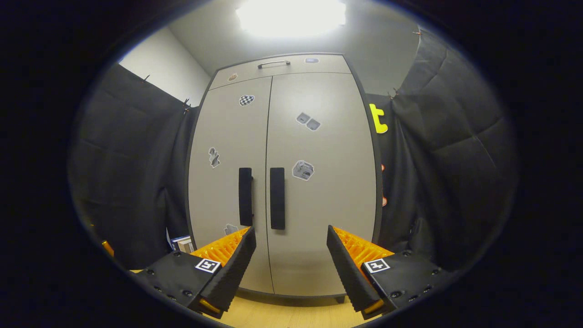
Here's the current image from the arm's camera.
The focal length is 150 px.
(1) Say the depth of the spot at (304, 150). Round it.
Solution: The spot at (304, 150) is at a depth of 30 centimeters.
(2) What distance is the spot at (171, 129) from the camera at? Round it.
Solution: The spot at (171, 129) sits 88 centimeters from the camera.
(3) please estimate depth for the spot at (217, 125)
Round it.
Solution: Measured from the camera, the spot at (217, 125) is 35 centimeters away.
(4) Of the spot at (353, 215) and the spot at (379, 243), which one is farther from the camera?
Solution: In terms of distance to the camera, between the spot at (379, 243) and the spot at (353, 215) the larger belongs to the spot at (379, 243).
(5) If I'm looking through this camera, how far away is the spot at (192, 175)? Round it.
Solution: The spot at (192, 175) has a depth from the camera of 34 centimeters.
(6) the camera and the spot at (232, 161) less than 20 centimeters apart?
Solution: No
(7) What is the distance between the spot at (217, 125) and the spot at (232, 161), measured point to point? Round it.
Solution: The segment joining the spot at (217, 125) and the spot at (232, 161) has a length of 13 centimeters.
(8) Can you measure the spot at (379, 243) to the spot at (304, 150)? Round it.
Solution: The vector from the spot at (379, 243) to the spot at (304, 150) has a length of 87 centimeters.
